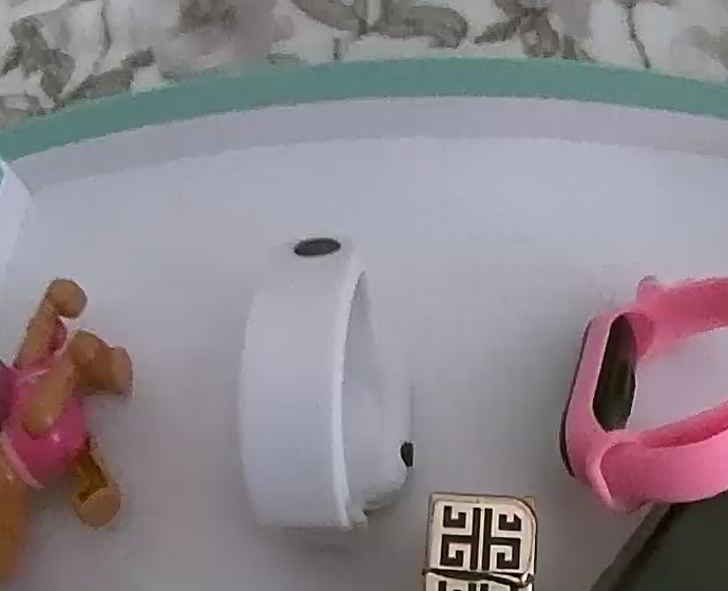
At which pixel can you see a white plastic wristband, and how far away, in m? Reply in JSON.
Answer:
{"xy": [309, 391], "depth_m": 0.111}

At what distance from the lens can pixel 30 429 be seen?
13.7cm

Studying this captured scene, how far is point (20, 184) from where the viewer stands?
209mm

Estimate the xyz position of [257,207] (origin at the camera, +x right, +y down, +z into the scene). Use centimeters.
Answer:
(-3.1, -2.7, 19.2)

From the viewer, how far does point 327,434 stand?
110 millimetres

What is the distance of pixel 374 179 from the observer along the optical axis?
192mm

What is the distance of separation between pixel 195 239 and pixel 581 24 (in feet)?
0.523

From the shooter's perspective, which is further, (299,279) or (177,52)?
(177,52)

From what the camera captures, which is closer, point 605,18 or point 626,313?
point 626,313

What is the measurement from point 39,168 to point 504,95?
152 millimetres

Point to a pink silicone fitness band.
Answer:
(684, 412)

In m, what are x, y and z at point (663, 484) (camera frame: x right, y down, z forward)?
(0.055, 0.033, 0.107)

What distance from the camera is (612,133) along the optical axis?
0.189 metres

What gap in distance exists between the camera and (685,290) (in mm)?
143

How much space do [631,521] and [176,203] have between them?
15.8 centimetres

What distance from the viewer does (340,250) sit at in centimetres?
13.3

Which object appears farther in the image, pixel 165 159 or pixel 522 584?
pixel 165 159

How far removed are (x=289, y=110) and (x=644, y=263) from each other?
0.112 meters

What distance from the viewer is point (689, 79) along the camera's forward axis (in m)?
0.169
